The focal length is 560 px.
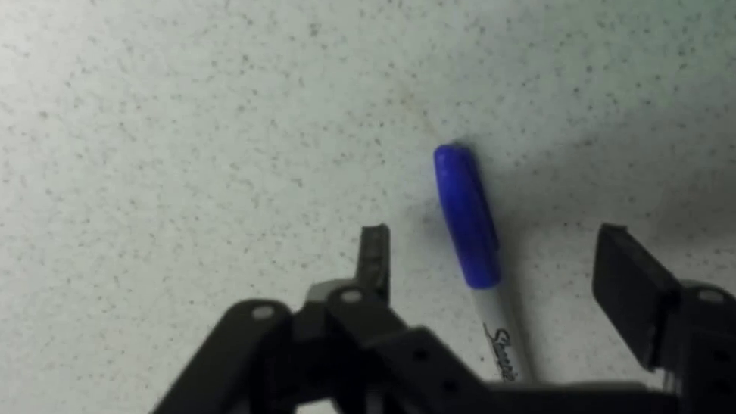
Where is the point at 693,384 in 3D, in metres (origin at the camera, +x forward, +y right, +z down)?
(0.087, 0.051, 0.028)

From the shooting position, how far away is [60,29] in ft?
0.593

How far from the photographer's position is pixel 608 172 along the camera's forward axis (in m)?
0.173

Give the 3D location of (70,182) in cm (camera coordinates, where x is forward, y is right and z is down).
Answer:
(20.7, -10.9, -0.9)

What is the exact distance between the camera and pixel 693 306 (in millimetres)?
118

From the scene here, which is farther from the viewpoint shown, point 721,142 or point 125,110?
point 125,110

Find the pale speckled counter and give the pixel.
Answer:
(166, 104)

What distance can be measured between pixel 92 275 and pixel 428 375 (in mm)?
180

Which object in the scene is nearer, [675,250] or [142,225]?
[675,250]

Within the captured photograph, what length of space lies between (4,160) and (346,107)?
0.130 metres

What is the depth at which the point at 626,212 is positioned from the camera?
17.8 centimetres

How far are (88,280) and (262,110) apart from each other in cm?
10.9

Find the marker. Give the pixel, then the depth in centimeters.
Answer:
(468, 217), 17.9 centimeters

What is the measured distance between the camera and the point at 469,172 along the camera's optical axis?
0.176m

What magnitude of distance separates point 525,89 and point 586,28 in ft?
0.078

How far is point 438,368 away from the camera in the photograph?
9.3 cm

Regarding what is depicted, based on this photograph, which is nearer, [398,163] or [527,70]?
[527,70]

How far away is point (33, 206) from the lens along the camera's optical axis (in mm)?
215

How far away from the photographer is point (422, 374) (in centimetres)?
9.1
